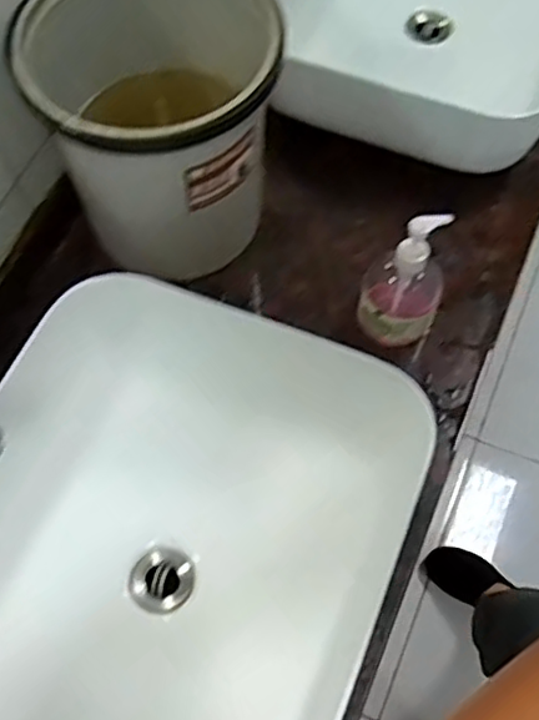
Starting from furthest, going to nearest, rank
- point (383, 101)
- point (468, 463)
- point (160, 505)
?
1. point (468, 463)
2. point (383, 101)
3. point (160, 505)

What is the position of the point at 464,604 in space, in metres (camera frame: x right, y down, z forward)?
(0.365, 0.457, 1.315)

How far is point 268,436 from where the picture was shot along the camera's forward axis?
70.3 centimetres

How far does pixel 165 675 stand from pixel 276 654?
105 mm

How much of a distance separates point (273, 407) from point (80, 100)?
0.383 m

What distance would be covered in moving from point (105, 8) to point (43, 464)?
0.456 metres

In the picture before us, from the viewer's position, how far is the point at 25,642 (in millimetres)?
633

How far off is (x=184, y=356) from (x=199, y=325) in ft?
0.114

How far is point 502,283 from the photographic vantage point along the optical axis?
0.891 m

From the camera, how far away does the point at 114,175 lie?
787 mm

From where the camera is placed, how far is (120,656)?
0.645m

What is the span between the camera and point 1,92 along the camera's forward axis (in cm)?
73.3

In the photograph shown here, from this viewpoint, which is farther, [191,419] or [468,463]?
[468,463]

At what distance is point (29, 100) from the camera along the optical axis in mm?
677

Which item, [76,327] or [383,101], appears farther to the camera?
[383,101]

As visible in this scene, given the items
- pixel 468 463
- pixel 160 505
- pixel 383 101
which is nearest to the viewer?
pixel 160 505

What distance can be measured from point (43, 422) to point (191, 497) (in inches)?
6.49

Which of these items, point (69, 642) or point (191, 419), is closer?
point (69, 642)

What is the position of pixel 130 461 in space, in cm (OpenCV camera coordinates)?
(-14.0, 10.2, 71.4)

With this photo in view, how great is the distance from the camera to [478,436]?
59.68 inches

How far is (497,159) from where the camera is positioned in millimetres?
890

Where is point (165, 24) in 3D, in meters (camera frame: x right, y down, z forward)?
(-0.106, -0.338, 0.765)

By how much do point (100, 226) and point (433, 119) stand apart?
0.408 metres
